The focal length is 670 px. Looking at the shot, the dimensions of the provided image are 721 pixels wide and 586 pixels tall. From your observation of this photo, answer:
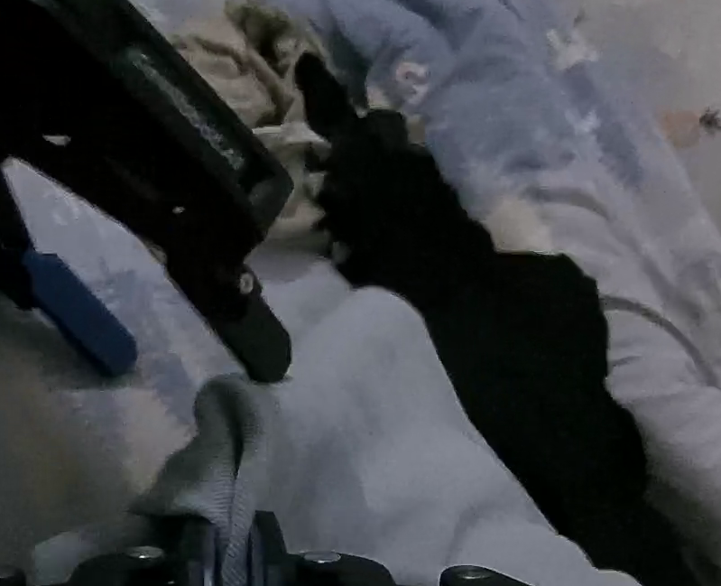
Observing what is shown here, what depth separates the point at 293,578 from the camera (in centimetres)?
9.4

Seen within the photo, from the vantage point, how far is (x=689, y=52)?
1.052 meters

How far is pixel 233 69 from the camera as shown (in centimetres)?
44.2

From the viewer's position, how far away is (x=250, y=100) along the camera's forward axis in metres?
0.437

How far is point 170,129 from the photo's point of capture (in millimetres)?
134

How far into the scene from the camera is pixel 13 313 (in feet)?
0.742

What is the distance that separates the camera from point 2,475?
0.183 meters

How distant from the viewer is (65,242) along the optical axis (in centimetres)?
26.8

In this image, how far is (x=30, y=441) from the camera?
19.9 cm

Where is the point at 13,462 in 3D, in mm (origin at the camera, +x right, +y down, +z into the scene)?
(-107, 52, 189)
